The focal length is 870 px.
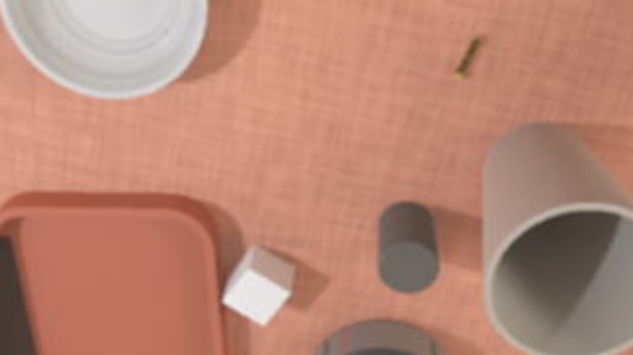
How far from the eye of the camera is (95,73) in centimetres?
41.7

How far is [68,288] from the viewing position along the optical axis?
0.493 metres

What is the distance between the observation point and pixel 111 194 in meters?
0.465

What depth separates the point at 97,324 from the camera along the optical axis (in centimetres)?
50.2

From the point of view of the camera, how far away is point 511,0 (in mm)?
409

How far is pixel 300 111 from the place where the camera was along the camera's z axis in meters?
0.440

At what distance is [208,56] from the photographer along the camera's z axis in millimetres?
430
